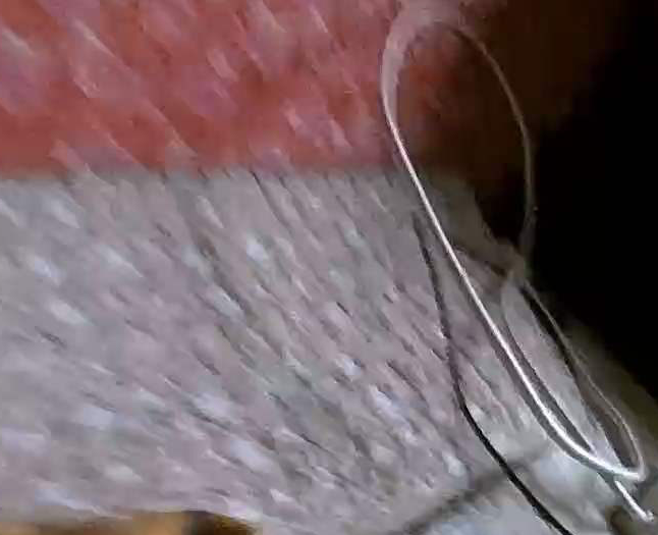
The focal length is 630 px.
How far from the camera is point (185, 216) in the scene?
0.34 m

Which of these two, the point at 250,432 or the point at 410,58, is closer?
the point at 250,432

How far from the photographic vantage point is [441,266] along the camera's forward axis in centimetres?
42.9

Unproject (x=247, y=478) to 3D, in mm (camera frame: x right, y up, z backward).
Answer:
(-30, -78, -222)

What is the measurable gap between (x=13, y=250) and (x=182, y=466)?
0.413 feet

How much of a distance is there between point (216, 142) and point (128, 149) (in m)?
0.07

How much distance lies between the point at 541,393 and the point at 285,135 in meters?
0.24

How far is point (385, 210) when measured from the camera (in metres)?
0.45

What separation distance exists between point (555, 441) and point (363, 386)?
0.437ft

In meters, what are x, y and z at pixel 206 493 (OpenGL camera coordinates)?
(-0.043, -0.079, -0.208)

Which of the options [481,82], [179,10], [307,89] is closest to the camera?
[179,10]

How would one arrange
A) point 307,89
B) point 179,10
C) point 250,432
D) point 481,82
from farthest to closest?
point 481,82 → point 307,89 → point 179,10 → point 250,432

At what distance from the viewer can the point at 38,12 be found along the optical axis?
0.999ft

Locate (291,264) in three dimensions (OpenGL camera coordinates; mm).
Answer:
(-20, 2, -347)

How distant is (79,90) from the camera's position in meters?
0.34

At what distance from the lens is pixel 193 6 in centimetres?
35.3

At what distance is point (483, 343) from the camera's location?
1.263 feet

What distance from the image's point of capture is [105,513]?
0.18 metres

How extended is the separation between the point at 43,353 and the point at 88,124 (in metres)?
0.17

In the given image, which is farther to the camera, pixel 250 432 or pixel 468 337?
pixel 468 337

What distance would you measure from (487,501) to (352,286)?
0.462ft

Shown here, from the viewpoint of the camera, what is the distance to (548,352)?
42.4 centimetres

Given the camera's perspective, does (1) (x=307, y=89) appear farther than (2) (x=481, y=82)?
No
